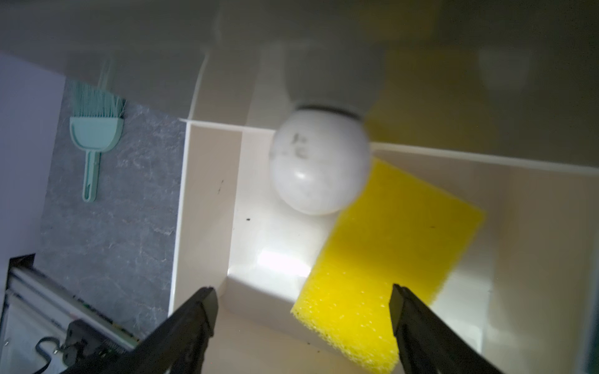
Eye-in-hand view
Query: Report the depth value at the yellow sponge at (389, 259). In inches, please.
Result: Close to 4.9 inches.
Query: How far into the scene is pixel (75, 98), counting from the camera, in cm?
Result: I'd estimate 36.5 centimetres.
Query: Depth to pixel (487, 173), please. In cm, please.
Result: Roughly 12.9 centimetres.
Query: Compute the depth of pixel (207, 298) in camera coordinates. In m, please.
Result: Depth: 0.093 metres.
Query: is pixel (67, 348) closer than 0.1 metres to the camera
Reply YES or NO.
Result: NO
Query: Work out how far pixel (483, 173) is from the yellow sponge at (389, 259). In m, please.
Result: Roughly 0.077 metres.
